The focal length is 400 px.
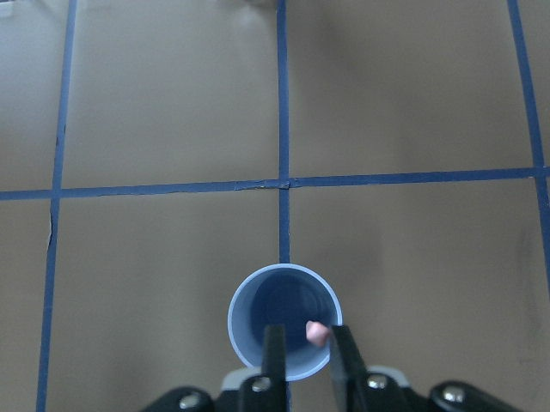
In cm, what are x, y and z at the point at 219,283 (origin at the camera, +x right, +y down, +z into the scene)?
(-5.9, 7.8, 38.7)

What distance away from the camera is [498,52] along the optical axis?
39.9 centimetres

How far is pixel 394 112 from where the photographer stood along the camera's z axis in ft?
1.310

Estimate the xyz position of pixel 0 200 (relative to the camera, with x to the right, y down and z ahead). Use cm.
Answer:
(-30.2, -0.3, 42.7)

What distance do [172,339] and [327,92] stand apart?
0.291 meters

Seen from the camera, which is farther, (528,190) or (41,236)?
(41,236)

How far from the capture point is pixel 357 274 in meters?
0.375

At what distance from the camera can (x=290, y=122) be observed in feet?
1.342

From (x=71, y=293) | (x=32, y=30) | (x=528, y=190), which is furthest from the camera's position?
(x=32, y=30)

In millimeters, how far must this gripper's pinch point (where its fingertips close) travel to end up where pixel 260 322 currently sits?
202

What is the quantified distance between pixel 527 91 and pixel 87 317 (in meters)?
0.490

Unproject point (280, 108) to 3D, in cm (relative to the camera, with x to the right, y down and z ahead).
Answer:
(0.1, -9.9, 41.3)

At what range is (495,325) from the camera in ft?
1.165

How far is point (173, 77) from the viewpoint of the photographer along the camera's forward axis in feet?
1.417

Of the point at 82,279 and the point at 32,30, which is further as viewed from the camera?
the point at 32,30

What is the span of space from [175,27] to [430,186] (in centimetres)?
32.3

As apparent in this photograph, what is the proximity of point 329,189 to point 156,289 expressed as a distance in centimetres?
19.8

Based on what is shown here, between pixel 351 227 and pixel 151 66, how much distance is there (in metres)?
0.278

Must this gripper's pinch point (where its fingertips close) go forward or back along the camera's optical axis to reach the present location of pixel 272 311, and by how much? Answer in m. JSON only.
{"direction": "forward", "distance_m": 0.214}

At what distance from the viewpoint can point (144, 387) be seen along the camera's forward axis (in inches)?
14.86

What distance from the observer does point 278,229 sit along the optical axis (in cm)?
39.1

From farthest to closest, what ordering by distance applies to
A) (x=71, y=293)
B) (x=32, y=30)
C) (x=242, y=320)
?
(x=32, y=30), (x=71, y=293), (x=242, y=320)

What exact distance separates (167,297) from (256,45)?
279 mm

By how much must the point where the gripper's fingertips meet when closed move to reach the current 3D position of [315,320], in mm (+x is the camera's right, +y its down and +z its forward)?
(22, 48, 207)

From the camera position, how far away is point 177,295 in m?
0.390

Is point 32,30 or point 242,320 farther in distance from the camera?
point 32,30

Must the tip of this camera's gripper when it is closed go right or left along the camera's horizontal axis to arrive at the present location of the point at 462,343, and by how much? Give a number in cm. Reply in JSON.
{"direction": "right", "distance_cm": 15.3}
